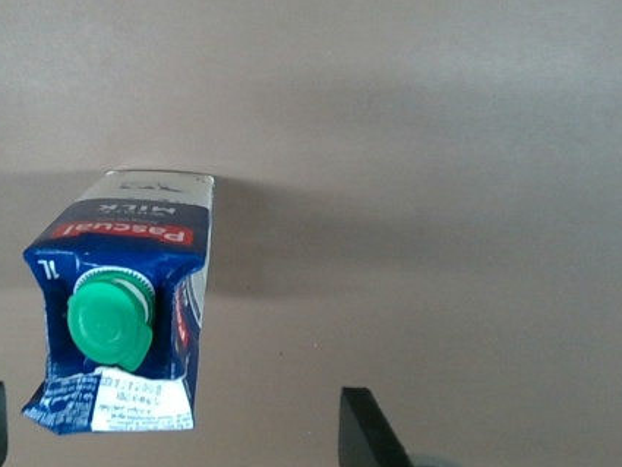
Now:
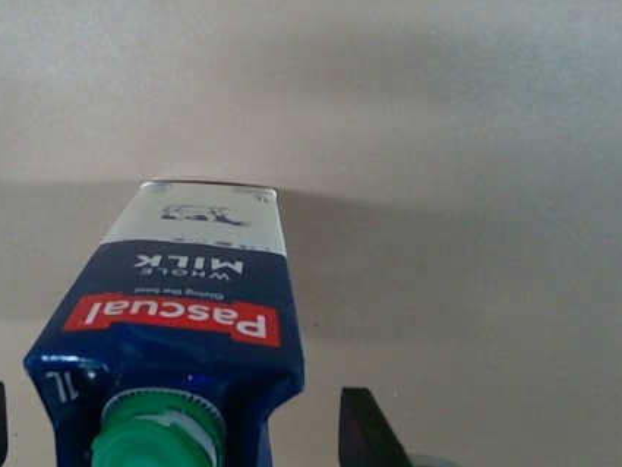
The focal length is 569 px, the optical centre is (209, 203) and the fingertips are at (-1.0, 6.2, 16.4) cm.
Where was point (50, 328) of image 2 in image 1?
[41, 237]
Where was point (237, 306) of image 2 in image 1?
[166, 227]
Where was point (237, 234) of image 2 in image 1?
[175, 196]
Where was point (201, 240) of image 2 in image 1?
[147, 198]
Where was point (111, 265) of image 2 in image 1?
[81, 210]
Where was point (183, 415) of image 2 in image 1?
[127, 283]
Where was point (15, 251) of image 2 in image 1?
[2, 229]
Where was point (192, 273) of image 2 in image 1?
[138, 212]
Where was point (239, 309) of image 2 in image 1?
[167, 228]
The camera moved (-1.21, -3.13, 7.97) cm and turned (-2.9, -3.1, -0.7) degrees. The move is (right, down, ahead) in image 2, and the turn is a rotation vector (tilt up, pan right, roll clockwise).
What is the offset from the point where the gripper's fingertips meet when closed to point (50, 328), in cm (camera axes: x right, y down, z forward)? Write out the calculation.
Same point in image 1: (41, 237)
Lens distortion: small
Corrected for the turn = (41, 237) rotated by (2.9, 3.1, 0.7) degrees = (74, 206)
Parallax in y = 206 - 328 = -122 px
Pixels from centre = 206 - 203 = 3 px
Depth = (focal length * move down - pixels from centre * move ahead) / parallax = (569 * (-3.13) - 3 * 7.97) / (-122) = (-1780.97 - 23.91) / (-122) = -1804.88 / (-122) = 14.8 cm
Right of the camera = (x - centre x) * depth / focal length = (50 - 209) * 14.8 / 569 = -4.1 cm
Down from the camera = (y - centre y) * depth / focal length = (328 - 203) * 14.8 / 569 = 3.3 cm
From the fingertips = (right, down, depth) - fingertips = (-4.1, 3.3, 14.8) - (-1.0, 6.2, 16.4) = (-3.1, -2.9, -1.6) cm
Would closing now pinch that exact spot? no
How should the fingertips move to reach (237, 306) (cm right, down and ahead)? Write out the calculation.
Same point in image 1: (166, 227)
Lens distortion: small
Corrected for the turn = (166, 227) rotated by (2.9, 3.1, 0.7) degrees = (197, 198)
Parallax in y = 198 - 306 = -108 px
Pixels from centre = 198 - 203 = -5 px
Depth = (focal length * move down - pixels from centre * move ahead) / parallax = (569 * (-3.13) - (-5) * 7.97) / (-108) = (-1780.97 - (-39.85)) / (-108) = -1741.12 / (-108) = 16.1 cm
Right of the camera = (x - centre x) * depth / focal length = (237 - 209) * 16.1 / 569 = 0.8 cm
Down from the camera = (y - centre y) * depth / focal length = (306 - 203) * 16.1 / 569 = 2.9 cm
From the fingertips = (right, down, depth) - fingertips = (0.8, 2.9, 16.1) - (-1.0, 6.2, 16.4) = (1.8, -3.3, -0.3) cm
Would closing now pinch that exact spot? no
